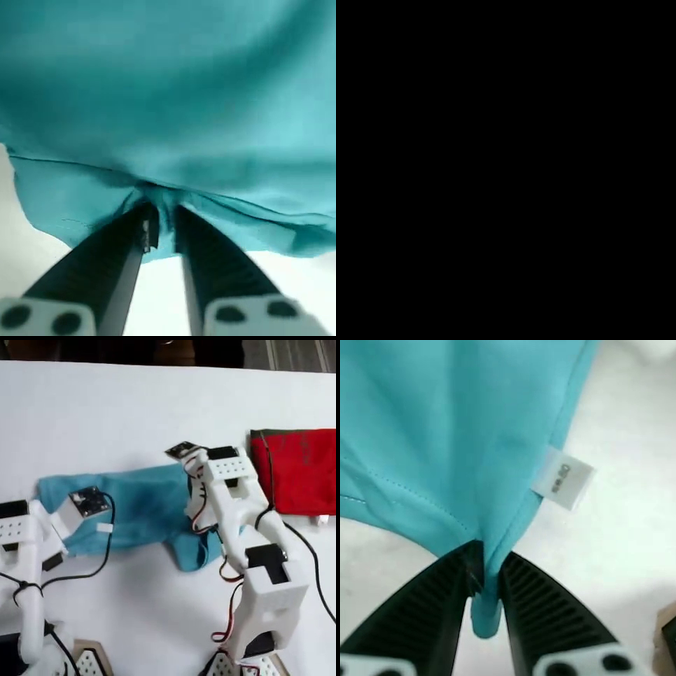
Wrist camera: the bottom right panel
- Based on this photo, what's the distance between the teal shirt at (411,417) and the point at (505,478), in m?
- ~0.045m
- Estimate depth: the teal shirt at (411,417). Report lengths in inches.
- ~5.4in
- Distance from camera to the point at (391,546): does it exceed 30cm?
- no
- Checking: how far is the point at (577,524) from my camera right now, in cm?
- ~15.6cm
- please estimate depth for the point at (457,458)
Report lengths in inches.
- ~5.5in
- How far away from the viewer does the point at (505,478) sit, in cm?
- ~13.1cm
